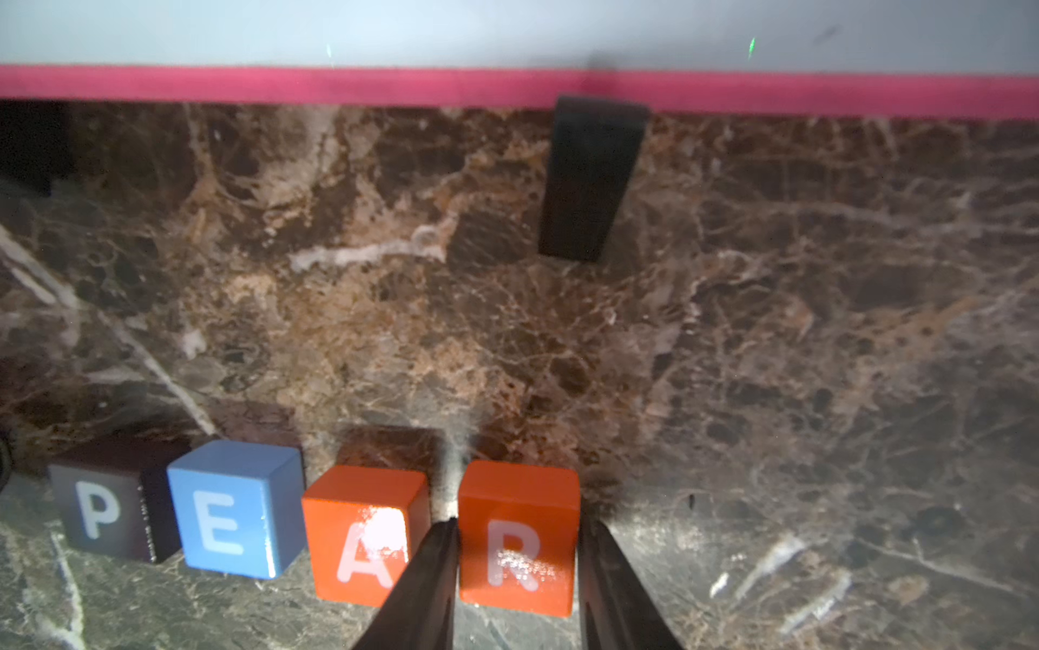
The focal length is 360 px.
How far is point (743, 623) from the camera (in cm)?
10.3
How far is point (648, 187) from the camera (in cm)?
8.1
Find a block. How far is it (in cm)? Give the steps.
Location: (517, 502)
Endpoints: (460, 532), (575, 544)
Apparent size = √((575 − 460)² + (544 − 532)²) = 116 px
Physical size ≈ 2.8 cm
Distance = focal length × physical size ÷ apparent size = 360 × 2.8 ÷ 116 = 8.7 cm
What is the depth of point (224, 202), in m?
0.095
